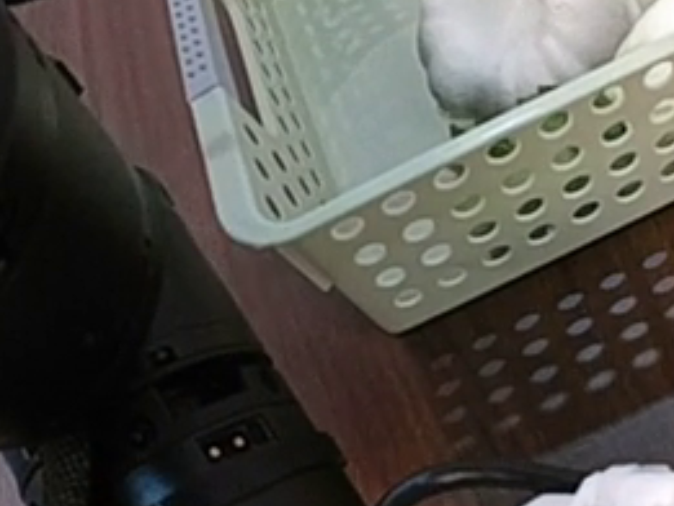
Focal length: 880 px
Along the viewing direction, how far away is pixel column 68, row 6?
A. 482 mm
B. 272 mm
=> A
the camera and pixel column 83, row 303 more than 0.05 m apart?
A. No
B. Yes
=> B
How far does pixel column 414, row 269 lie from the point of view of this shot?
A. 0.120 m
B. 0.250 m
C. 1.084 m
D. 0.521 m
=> B
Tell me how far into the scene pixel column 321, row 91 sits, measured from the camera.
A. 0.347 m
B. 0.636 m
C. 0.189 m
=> A
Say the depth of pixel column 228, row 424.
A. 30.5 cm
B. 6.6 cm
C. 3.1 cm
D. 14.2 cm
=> D
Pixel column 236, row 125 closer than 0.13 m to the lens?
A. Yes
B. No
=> B
